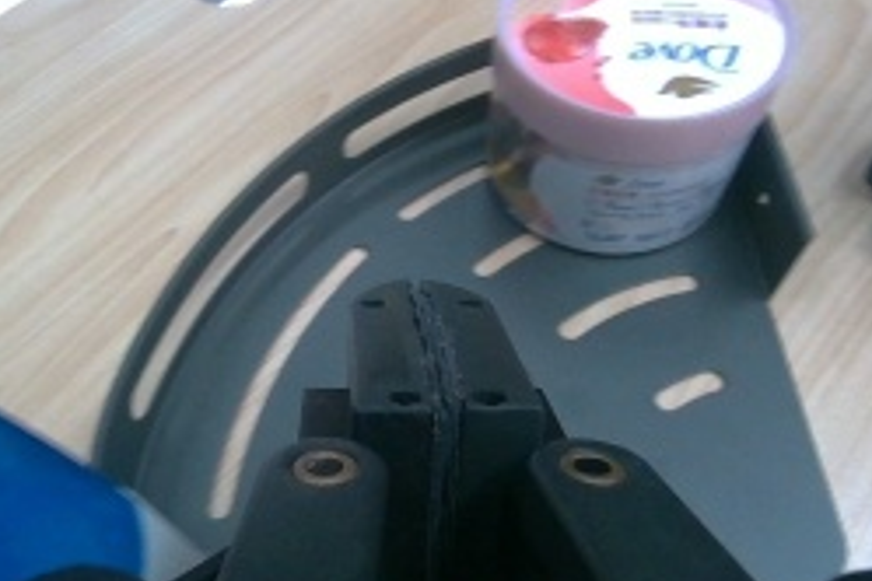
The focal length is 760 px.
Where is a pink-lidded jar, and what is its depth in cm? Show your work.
Position in the image: (646, 29)
Endpoints: (496, 91), (769, 102)
Span in the image = sqrt((769 - 496)^2 + (102 - 91)^2) = 273 px
Physical span ≈ 8.5 cm
Depth = focal length * physical span / span in the image = 760 * 8.5 / 273 = 23.7 cm
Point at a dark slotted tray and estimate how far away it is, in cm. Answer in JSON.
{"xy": [355, 218], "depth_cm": 30.9}
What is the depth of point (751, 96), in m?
0.233
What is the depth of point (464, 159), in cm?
32.1
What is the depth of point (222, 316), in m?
0.285
